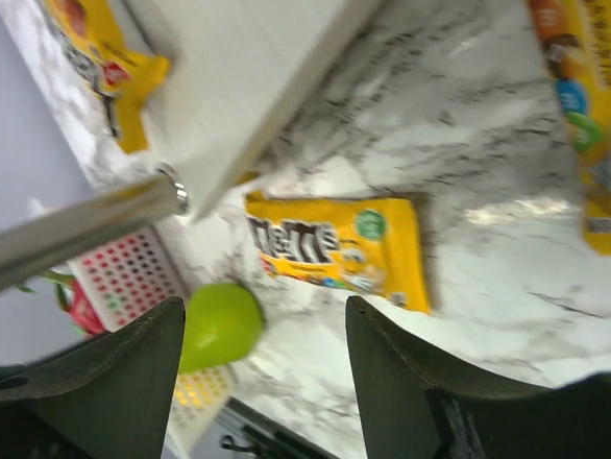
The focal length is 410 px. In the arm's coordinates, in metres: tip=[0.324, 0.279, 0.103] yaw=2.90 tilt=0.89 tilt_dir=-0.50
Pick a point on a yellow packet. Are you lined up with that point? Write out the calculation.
Yellow packet: at (357, 245)
Where the gripper would land, going straight down: (397, 225)
Offset right in the picture ≈ -0.017 m
Offset up in the picture ≈ -0.019 m
Picture right, in the arm's axes = (cos(yaw), sin(yaw)) = (cos(2.90), sin(2.90)) = (-0.971, 0.239)
Picture up, in the arm's axes = (-sin(yaw), cos(yaw)) = (-0.239, -0.971)
Move = offset right * picture right + offset up * picture up = -0.017 * (-0.971, 0.239) + (-0.019) * (-0.239, -0.971) = (0.021, 0.014) m
New position = tip + move = (0.324, 0.279) + (0.021, 0.014) = (0.345, 0.293) m
Length of the move = sqrt(0.021^2 + 0.014^2) = 0.025 m
Lined up (within 0.02 m)? 0.025 >= 0.02, so no
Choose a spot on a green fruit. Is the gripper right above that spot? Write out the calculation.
Green fruit: at (222, 320)
Where the gripper would land, going straight down: (397, 225)
Offset right in the picture ≈ -0.123 m
Offset up in the picture ≈ -0.146 m
Picture right, in the arm's axes = (cos(yaw), sin(yaw)) = (cos(2.90), sin(2.90)) = (-0.971, 0.239)
Picture up, in the arm's axes = (-sin(yaw), cos(yaw)) = (-0.239, -0.971)
Move = offset right * picture right + offset up * picture up = -0.123 * (-0.971, 0.239) + (-0.146) * (-0.239, -0.971) = (0.154, 0.112) m
New position = tip + move = (0.324, 0.279) + (0.154, 0.112) = (0.478, 0.391) m
Length of the move = sqrt(0.154^2 + 0.112^2) = 0.190 m
Lined up (within 0.02 m)? 0.190 >= 0.02, so no
